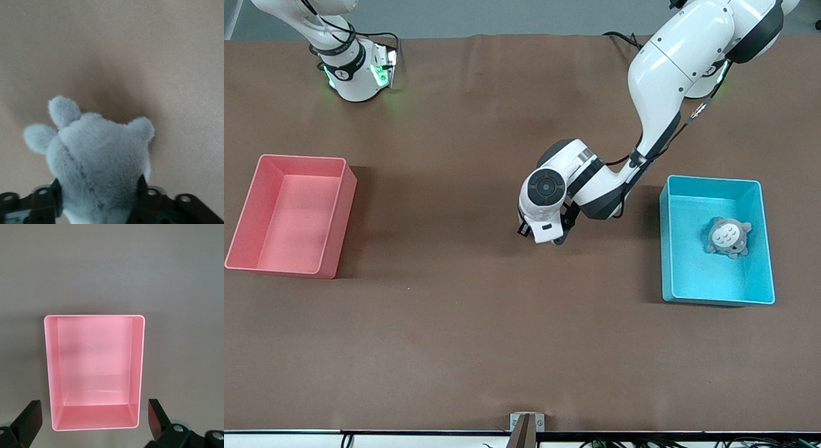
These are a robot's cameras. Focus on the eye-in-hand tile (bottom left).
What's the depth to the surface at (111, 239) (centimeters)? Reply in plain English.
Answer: Approximately 47.9 centimetres.
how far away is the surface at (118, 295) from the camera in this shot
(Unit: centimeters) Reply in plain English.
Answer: I'd estimate 51.6 centimetres.
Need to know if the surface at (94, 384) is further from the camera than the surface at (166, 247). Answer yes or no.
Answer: Yes.
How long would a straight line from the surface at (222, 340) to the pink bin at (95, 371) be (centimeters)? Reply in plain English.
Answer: It comes to 41.5 centimetres.
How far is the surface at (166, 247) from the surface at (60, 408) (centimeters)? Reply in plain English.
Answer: Roughly 56.8 centimetres in a straight line.
